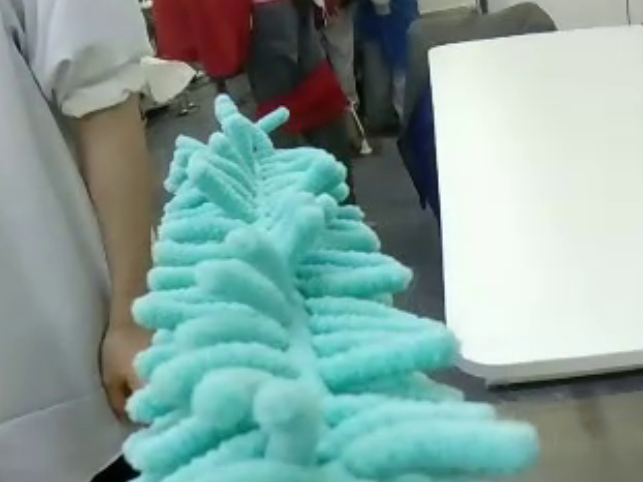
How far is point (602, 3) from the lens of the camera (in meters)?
3.37

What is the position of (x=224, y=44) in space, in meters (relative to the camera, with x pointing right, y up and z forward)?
(-0.285, 0.591, 2.168)

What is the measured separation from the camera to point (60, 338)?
0.70 meters

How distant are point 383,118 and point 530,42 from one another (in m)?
2.10

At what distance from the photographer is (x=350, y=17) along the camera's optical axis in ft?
10.54

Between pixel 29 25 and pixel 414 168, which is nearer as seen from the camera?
pixel 29 25

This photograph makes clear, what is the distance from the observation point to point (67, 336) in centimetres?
70.9

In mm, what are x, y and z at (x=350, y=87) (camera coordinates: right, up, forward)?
(132, 677, 3251)

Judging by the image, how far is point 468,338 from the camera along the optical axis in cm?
60.0

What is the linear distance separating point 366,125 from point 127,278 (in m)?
2.92

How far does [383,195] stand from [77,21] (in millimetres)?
2297

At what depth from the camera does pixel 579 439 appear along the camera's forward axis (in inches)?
61.46

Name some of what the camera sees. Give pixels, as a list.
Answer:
- fluffy teal microfibre duster (294, 435)

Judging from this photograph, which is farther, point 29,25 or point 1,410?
point 1,410

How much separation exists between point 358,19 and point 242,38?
121.9cm

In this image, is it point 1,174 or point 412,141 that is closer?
point 1,174

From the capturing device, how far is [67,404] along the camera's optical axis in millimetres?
715

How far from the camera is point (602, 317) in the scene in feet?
1.94
